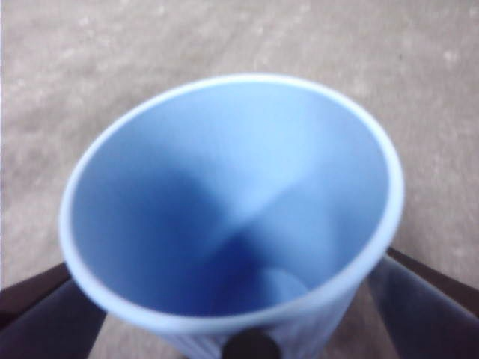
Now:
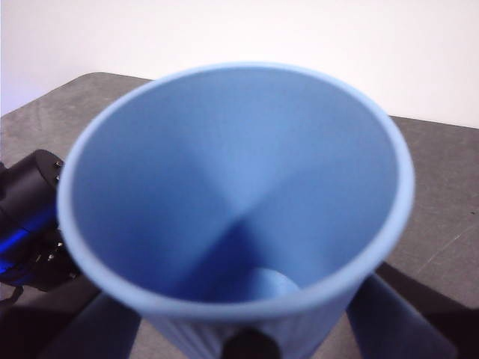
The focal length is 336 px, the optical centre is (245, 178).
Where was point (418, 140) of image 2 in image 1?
out of view
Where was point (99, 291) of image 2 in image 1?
on the gripper
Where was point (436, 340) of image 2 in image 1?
on the gripper
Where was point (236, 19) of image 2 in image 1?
out of view
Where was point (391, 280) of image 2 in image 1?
on the gripper
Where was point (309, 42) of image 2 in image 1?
out of view
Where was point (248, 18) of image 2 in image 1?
out of view
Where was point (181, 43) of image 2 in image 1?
out of view
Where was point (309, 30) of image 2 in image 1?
out of view
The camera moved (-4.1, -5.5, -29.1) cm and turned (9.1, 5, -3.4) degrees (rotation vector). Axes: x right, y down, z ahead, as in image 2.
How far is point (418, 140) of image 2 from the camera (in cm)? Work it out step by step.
In image 1: out of view, so can't triangulate
Depth ≈ 70.1 cm
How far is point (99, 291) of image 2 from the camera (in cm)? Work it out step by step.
In image 1: it moves with the camera, so can't triangulate
Depth ≈ 8.1 cm
